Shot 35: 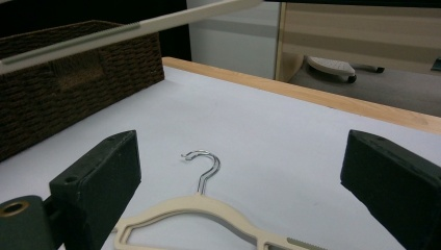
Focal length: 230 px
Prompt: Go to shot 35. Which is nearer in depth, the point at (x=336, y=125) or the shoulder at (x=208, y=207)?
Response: shoulder at (x=208, y=207)

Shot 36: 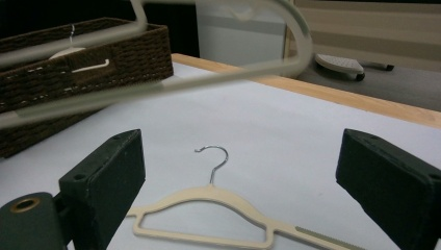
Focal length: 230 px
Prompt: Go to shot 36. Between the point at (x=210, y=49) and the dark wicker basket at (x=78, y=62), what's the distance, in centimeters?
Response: 151.2

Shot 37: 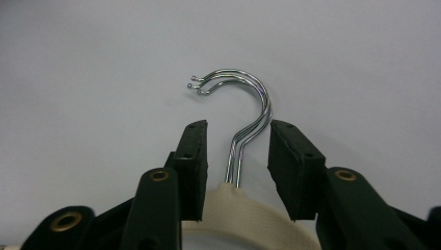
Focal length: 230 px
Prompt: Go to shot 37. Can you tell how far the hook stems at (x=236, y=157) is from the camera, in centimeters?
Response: 13.8

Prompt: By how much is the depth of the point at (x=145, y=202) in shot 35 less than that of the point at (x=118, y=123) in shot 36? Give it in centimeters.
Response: 14.3

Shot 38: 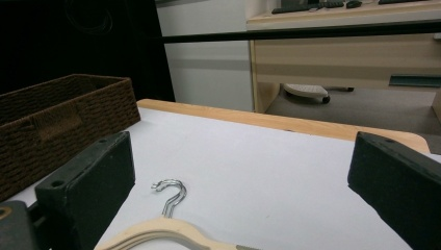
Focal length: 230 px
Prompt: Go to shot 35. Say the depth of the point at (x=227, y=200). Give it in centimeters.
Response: 27.5

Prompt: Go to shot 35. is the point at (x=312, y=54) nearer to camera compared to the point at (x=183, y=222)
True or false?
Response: false

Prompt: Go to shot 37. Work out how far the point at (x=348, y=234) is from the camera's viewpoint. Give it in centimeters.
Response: 5.2

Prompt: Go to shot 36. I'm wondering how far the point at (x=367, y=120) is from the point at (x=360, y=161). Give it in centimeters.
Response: 35.9

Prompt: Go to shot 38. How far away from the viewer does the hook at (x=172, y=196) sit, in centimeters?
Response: 35.7

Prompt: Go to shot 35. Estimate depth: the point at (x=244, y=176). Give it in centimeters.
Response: 30.3

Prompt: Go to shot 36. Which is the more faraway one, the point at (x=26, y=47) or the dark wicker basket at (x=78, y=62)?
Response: point at (x=26, y=47)

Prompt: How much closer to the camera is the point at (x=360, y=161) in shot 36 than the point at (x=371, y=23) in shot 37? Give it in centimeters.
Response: 9.9

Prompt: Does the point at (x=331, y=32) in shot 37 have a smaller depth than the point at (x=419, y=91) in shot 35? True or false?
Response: true

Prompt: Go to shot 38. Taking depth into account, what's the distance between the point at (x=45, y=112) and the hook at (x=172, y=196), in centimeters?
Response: 29.7

